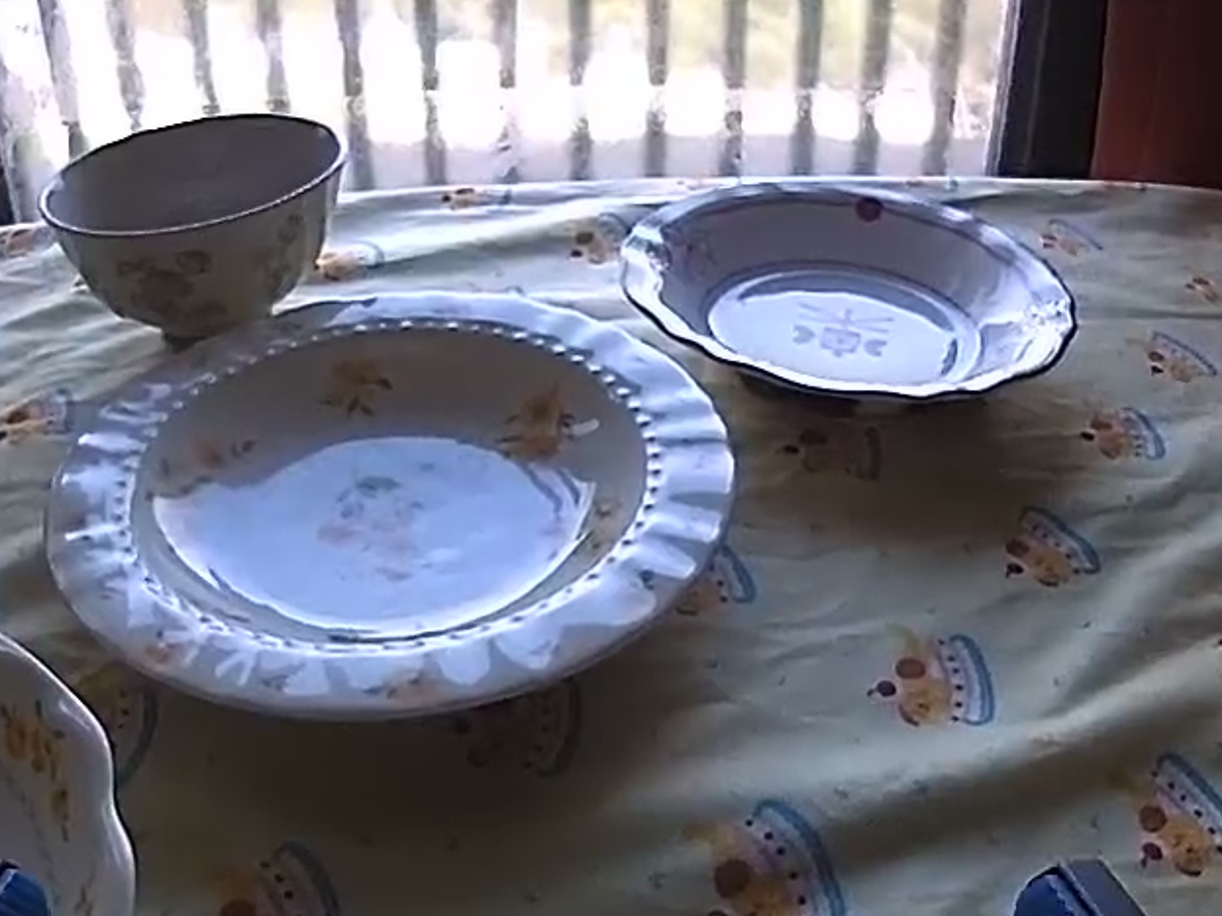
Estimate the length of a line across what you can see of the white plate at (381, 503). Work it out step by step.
True size ≈ 20.1 cm
Opposite edges: (51, 562), (728, 449)
Size in pixels = √((728 − 51)² + (562 − 449)²) = 686 px
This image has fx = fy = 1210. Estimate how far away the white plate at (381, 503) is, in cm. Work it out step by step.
Depth = focal length × true size / size in pixels = 1210 × 20.1 / 686 = 35.5 cm
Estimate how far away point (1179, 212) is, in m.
0.570
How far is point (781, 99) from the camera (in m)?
0.776
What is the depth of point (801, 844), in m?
0.282
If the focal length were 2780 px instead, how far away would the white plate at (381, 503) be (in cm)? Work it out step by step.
Depth = focal length × true size / size in pixels = 2780 × 20.1 / 686 = 81.5 cm
